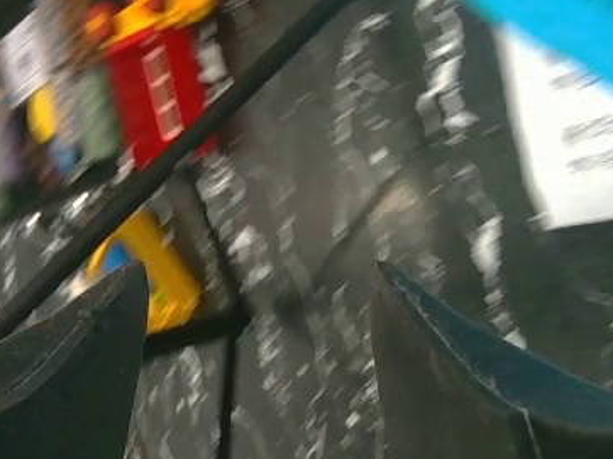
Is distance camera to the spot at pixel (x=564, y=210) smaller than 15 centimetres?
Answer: No.
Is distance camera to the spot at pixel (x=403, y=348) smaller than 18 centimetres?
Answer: Yes.
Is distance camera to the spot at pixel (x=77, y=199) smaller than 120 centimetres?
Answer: Yes.
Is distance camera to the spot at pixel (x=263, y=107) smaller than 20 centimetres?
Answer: No.
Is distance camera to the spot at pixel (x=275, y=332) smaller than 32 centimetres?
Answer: No.
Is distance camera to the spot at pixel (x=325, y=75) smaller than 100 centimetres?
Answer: Yes.
